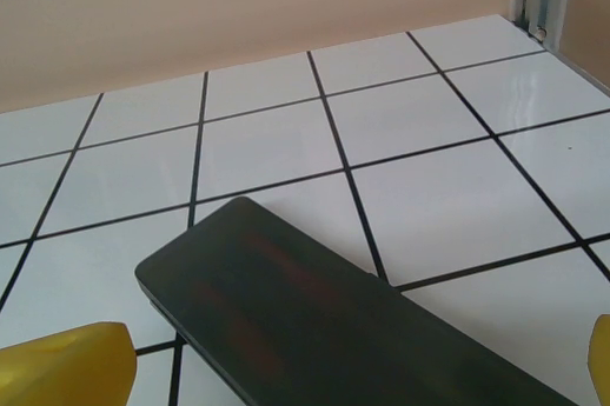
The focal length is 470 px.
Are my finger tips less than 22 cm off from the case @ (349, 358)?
Yes

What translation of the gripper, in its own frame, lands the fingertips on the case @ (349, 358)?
Left by 0.2 cm, down by 6.6 cm, forward by 5.6 cm

